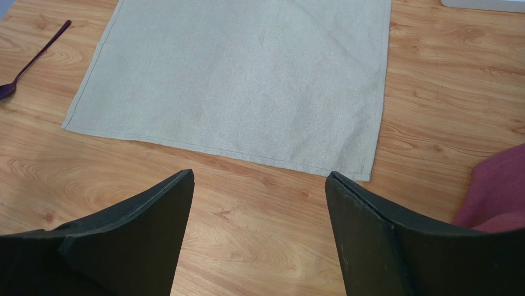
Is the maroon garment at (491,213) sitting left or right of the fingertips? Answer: right
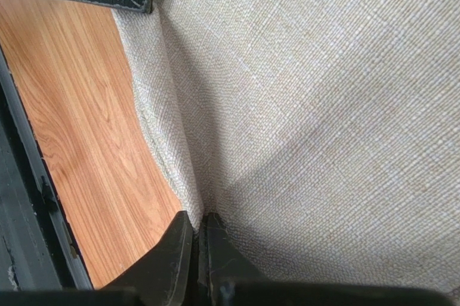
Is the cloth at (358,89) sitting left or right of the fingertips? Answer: right
